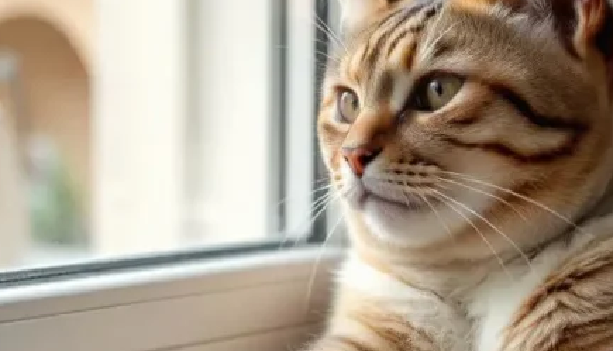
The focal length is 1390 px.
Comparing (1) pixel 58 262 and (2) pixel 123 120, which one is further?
(2) pixel 123 120

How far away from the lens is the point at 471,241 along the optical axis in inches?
46.7

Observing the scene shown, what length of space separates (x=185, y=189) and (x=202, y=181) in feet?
0.29

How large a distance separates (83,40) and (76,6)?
108mm

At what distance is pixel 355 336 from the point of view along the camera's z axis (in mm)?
1221

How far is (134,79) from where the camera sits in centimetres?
202

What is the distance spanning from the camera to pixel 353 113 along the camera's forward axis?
1269 mm

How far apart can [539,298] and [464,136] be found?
0.15 metres

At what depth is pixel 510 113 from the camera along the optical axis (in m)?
1.16

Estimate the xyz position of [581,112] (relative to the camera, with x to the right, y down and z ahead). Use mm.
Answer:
(228, -53, 1167)

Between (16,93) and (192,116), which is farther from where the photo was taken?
(16,93)

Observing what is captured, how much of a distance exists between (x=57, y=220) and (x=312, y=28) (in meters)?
2.13

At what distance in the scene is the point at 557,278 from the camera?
1153mm

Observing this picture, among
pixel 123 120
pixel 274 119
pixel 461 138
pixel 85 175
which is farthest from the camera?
pixel 85 175

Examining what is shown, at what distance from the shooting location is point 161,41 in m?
1.89

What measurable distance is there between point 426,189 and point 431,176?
1 cm

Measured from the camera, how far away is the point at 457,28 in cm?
121

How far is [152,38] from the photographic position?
6.34 ft

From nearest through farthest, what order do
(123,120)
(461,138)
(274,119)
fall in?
(461,138) → (274,119) → (123,120)

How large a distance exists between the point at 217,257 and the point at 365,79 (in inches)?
8.8

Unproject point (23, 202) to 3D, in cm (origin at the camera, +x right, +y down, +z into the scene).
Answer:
(-67, 6, 327)

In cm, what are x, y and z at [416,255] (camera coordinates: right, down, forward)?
(10, 7, 121)

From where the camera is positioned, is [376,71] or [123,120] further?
[123,120]
